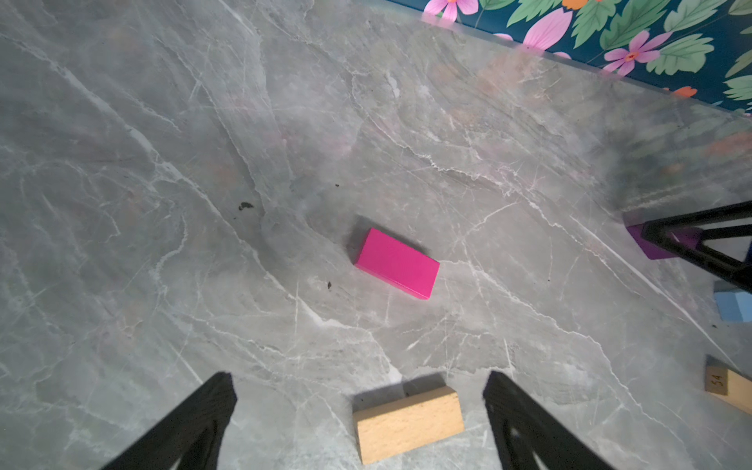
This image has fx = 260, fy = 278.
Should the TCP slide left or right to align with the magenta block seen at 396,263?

right

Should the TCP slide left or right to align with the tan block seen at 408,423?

right

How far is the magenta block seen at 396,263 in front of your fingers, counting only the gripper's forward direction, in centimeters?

10.3

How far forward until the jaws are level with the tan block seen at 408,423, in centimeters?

4.3

